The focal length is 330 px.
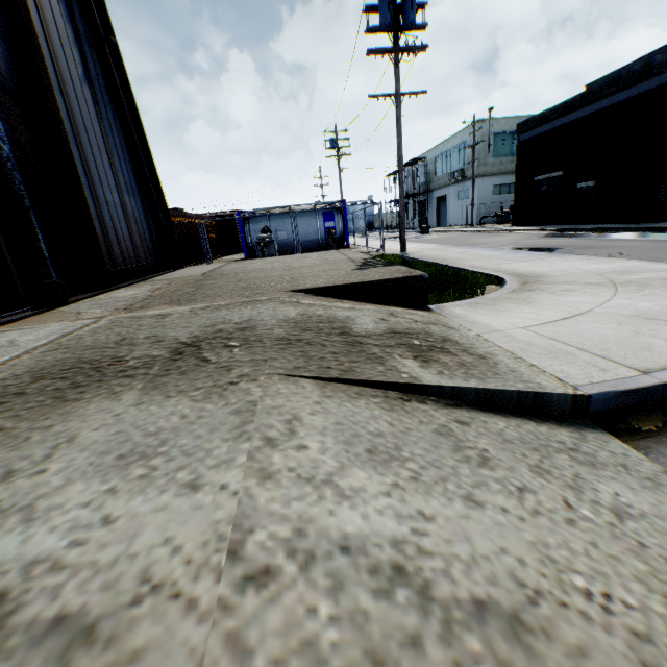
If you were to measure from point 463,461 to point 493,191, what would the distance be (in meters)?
40.5

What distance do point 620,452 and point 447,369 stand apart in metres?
1.09

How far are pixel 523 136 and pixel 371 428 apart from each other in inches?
1074

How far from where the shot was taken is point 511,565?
1037 millimetres

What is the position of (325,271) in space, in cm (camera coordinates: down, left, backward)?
(-123, 15, -661)

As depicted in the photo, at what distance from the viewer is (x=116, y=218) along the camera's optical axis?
838cm

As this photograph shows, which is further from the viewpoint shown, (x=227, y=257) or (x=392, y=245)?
(x=227, y=257)

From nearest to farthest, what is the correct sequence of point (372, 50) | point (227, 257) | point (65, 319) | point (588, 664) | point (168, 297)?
point (588, 664)
point (65, 319)
point (168, 297)
point (372, 50)
point (227, 257)

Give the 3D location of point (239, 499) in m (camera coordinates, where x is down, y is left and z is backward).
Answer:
(0.53, 0.30, -1.06)

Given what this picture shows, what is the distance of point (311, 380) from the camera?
2051 mm

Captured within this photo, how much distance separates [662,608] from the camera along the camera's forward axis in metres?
1.00

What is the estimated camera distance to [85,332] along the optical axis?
357 cm

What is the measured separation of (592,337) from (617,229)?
1661 centimetres

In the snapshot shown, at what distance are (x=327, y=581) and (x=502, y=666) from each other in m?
0.43

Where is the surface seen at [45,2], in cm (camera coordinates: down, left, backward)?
(-671, 584, -676)

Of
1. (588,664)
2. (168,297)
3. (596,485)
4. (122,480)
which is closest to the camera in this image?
(588,664)

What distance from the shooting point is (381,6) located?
1169 centimetres

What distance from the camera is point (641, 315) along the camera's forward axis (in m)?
3.78

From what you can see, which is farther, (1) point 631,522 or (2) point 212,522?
(1) point 631,522

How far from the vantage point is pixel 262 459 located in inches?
50.0

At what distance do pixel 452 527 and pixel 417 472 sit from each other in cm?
27

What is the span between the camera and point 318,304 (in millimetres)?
4223

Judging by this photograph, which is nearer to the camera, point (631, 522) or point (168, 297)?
point (631, 522)
